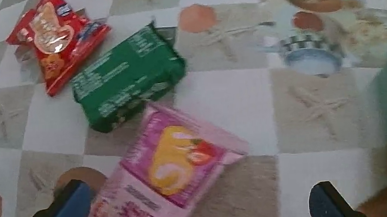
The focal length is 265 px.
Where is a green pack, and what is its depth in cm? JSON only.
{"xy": [129, 80], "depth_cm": 16.5}
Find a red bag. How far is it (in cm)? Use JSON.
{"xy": [56, 37], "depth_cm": 18.3}
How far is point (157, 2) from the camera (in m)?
0.218
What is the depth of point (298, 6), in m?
0.198
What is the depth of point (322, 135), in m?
0.158
